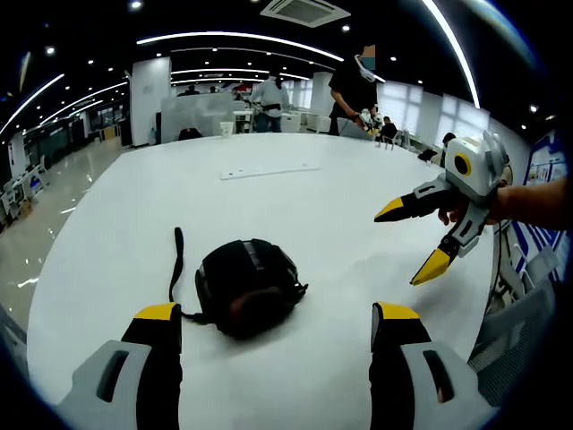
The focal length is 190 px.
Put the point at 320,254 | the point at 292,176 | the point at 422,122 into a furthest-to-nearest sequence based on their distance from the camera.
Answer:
the point at 422,122 → the point at 292,176 → the point at 320,254

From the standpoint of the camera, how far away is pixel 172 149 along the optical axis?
0.716 meters

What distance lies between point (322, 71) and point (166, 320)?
6.959m

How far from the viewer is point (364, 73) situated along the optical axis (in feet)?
3.634

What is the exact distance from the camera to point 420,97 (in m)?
3.532

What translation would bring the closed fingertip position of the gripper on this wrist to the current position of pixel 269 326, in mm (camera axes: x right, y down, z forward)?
(-16, 55, 60)

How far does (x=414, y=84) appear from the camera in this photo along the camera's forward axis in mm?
3502

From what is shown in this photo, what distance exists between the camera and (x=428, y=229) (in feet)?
1.164

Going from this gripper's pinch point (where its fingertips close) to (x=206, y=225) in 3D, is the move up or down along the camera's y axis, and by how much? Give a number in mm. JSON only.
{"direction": "up", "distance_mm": 47}

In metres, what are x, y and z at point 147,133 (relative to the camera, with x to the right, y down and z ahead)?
(-3.419, -2.143, 3.547)

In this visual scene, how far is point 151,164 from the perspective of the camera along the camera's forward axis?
1.795 feet

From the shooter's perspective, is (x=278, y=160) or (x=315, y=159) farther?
(x=315, y=159)

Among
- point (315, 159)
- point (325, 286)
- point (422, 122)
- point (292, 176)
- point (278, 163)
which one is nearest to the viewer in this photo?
point (325, 286)

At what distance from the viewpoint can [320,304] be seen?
203 millimetres

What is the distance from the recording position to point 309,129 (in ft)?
17.085

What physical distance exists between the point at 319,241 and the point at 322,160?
1.536 ft

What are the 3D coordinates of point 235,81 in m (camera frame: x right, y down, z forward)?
(-1.495, -4.448, 4.824)

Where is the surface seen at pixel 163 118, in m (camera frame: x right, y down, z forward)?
(-0.686, -0.576, 0.824)

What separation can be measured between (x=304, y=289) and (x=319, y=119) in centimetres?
557.4

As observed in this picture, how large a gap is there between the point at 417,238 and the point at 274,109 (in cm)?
280.2

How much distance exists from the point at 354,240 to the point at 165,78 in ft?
17.932

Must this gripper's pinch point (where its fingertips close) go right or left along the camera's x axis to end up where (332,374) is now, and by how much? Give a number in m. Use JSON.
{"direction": "right", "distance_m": 0.045}

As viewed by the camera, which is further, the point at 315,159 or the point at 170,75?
the point at 170,75

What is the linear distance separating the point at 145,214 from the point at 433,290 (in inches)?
21.13

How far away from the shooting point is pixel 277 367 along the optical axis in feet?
0.455

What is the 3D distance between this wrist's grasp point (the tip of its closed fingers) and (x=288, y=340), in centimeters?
8.2

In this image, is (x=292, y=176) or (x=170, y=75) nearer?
(x=292, y=176)
